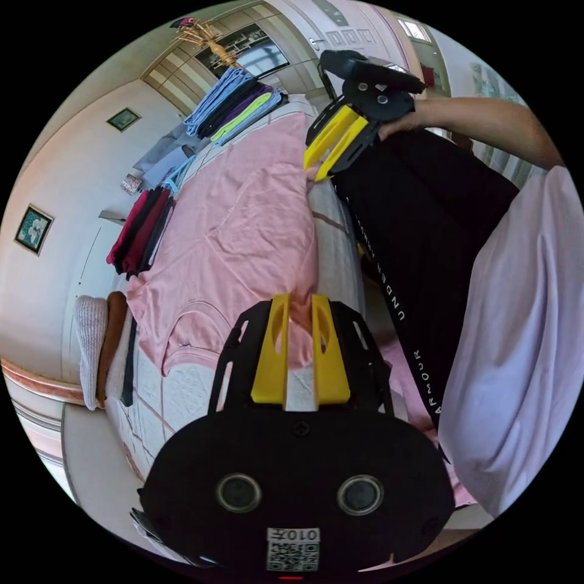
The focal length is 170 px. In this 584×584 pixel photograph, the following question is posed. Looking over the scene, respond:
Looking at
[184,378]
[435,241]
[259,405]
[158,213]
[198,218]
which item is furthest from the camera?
[158,213]

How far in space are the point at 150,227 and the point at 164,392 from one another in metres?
0.690

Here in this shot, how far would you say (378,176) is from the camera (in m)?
0.282

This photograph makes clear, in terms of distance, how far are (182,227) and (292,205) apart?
47.0cm

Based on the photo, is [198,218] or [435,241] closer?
[435,241]

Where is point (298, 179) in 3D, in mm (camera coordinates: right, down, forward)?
(11, -249, 307)

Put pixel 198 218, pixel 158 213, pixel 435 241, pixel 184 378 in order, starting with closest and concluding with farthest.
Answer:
pixel 435 241 → pixel 184 378 → pixel 198 218 → pixel 158 213

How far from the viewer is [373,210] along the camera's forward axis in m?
0.296

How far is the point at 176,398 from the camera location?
304mm

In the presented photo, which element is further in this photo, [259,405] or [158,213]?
[158,213]

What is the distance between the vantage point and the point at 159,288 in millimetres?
468

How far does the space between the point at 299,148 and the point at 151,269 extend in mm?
665

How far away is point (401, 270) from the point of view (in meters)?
0.258

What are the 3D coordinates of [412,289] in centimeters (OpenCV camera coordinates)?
(19.6, -1.4, 24.2)

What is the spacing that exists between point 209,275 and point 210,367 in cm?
18.4

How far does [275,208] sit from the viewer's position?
30.1 centimetres

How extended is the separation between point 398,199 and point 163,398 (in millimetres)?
719

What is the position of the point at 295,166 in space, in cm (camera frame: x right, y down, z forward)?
(0.5, -30.4, 32.8)

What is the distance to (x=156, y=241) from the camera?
24.25 inches

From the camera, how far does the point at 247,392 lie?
6.4 cm

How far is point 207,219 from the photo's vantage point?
0.420 meters

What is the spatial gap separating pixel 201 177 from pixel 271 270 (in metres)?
0.772

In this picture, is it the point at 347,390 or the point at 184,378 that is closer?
the point at 347,390
